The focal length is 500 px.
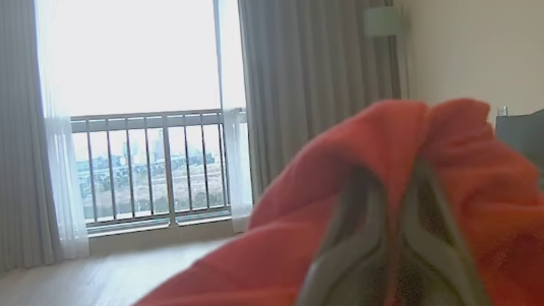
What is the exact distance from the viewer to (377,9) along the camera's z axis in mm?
3619

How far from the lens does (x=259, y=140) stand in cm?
364.1

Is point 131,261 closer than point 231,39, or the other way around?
point 131,261

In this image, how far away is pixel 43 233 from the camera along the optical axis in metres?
3.413

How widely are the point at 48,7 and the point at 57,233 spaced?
1403 mm

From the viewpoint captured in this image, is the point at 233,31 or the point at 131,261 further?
the point at 233,31

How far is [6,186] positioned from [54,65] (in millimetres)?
778

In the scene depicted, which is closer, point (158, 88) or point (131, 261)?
point (131, 261)

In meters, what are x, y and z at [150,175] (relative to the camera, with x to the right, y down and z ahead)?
(-0.790, 0.144, 3.724)

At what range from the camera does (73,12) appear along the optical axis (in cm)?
364.4

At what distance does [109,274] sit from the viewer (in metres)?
3.075

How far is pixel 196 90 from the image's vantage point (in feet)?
12.350

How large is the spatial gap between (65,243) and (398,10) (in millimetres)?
2685

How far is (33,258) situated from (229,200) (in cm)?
117.4

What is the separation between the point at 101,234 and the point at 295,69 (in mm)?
1649

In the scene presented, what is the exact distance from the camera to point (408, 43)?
3.713 metres

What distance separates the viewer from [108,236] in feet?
11.775

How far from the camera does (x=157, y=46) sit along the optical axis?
372.3 cm

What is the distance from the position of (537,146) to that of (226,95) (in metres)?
2.440

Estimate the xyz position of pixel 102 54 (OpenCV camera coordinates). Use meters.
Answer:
(-1.104, -0.668, 3.670)

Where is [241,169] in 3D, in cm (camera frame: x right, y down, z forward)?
(-20.3, 11.3, 374.9)
